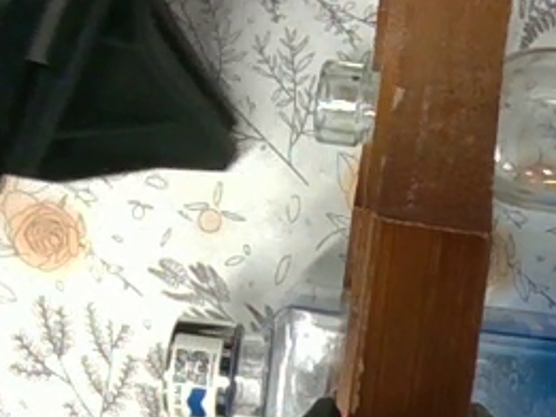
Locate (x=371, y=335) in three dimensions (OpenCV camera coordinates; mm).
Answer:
(12, 16, 113)

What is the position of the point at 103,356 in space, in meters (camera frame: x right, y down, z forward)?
(-0.069, 0.060, 0.380)

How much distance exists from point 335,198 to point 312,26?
68 millimetres

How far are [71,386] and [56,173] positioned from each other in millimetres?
104

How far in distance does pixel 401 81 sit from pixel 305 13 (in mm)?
256

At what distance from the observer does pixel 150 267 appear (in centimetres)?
37.9

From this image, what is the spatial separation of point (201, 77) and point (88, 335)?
0.374 ft

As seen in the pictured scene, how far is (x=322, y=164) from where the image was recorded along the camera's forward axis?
1.228 ft

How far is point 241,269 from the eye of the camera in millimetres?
377

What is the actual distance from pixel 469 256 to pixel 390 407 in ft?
0.07

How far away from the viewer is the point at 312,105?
37.5 centimetres

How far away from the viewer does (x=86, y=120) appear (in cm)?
30.9

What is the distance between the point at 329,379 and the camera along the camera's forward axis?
0.28m

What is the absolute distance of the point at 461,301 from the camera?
0.11 meters

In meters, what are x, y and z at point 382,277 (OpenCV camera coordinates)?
(0.013, 0.009, 0.112)

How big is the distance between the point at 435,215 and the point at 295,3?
0.892 ft

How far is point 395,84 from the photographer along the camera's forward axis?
0.413 feet

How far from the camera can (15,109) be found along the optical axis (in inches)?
11.12
